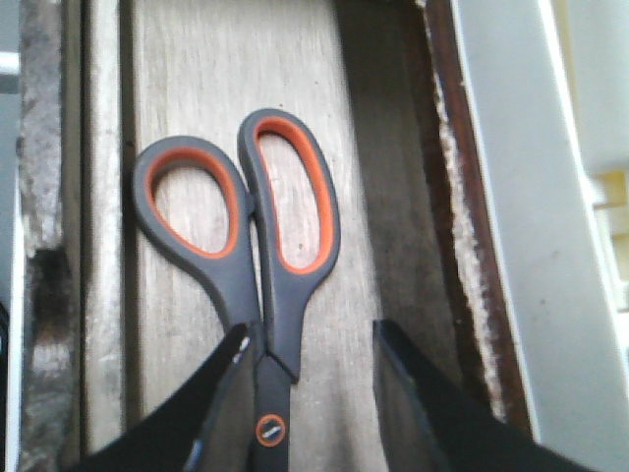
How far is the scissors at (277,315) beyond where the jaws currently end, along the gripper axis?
2.1 in
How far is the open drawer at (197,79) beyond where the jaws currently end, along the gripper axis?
4.2 in
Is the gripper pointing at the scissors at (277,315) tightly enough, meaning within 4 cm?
yes
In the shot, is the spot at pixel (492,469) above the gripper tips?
no
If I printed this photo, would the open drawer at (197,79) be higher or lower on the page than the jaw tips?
higher
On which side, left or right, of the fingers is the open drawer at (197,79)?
left
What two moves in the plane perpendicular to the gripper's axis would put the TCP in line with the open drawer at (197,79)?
left by 1.9 in and up by 2.3 in
